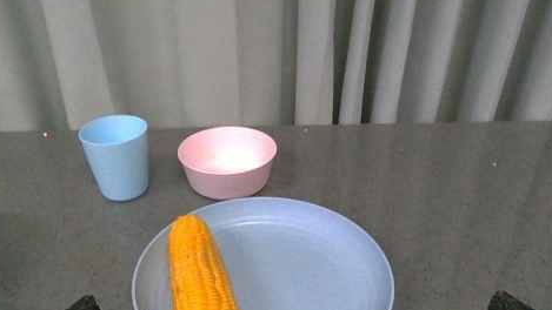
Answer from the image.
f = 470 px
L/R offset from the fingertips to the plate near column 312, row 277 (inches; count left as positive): -2
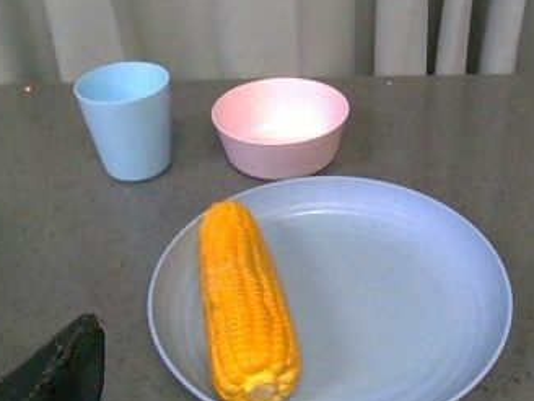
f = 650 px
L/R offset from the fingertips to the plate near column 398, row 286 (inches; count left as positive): -2
